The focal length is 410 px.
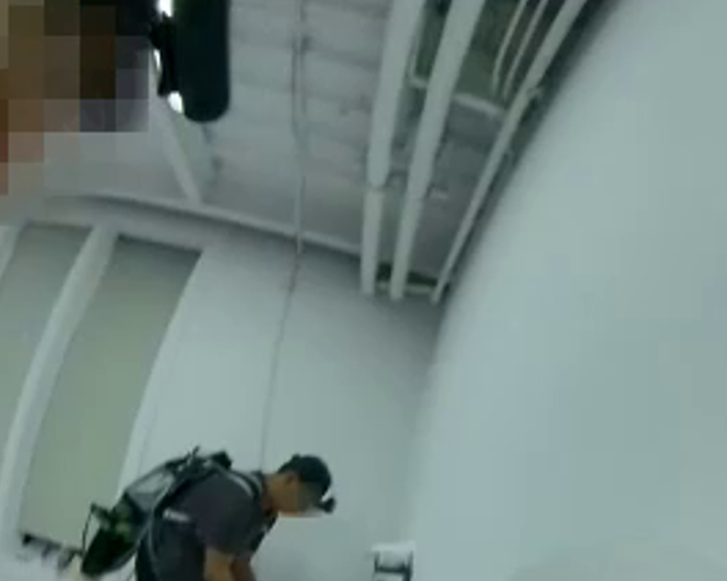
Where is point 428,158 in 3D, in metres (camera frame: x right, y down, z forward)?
(0.217, -0.495, 1.627)

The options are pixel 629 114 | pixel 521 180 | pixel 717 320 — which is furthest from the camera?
pixel 521 180

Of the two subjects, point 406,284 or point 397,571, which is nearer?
point 397,571

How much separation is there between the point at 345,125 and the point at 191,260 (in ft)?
4.28

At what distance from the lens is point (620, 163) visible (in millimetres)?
488

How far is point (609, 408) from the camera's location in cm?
30.3

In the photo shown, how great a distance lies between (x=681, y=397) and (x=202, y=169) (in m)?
2.76

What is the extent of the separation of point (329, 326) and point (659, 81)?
2.21 meters

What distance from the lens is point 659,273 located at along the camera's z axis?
305 millimetres

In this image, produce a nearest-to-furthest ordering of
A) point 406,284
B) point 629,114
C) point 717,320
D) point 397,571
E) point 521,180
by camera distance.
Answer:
point 717,320 → point 629,114 → point 397,571 → point 521,180 → point 406,284

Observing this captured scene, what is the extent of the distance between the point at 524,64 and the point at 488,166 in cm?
37.3

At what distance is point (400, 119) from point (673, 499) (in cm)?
168.2

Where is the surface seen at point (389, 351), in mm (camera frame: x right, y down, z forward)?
(142, 340, 2458)

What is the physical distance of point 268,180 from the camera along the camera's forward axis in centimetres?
263.1

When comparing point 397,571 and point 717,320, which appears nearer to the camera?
point 717,320

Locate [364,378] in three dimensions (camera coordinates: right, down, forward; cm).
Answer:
(-0.4, 47.9, 237.3)

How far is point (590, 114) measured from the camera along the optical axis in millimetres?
728

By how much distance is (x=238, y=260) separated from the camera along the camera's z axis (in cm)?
278.8

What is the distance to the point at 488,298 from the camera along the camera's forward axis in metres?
1.12

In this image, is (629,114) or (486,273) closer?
(629,114)

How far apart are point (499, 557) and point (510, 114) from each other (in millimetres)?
1295

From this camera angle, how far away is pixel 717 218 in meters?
0.25

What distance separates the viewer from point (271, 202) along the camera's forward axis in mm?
2760
